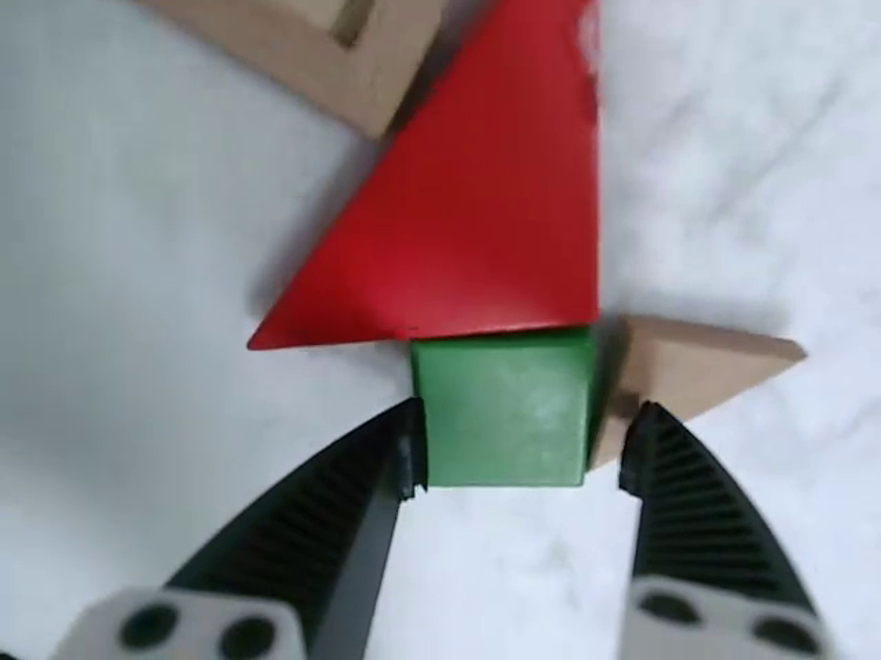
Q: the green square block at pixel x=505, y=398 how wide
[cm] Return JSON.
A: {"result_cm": 3.4}
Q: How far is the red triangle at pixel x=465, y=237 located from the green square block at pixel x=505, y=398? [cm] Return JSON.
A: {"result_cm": 3.4}
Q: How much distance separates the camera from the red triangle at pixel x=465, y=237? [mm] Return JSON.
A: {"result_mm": 111}
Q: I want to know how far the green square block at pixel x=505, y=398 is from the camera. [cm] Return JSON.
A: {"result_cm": 12.5}
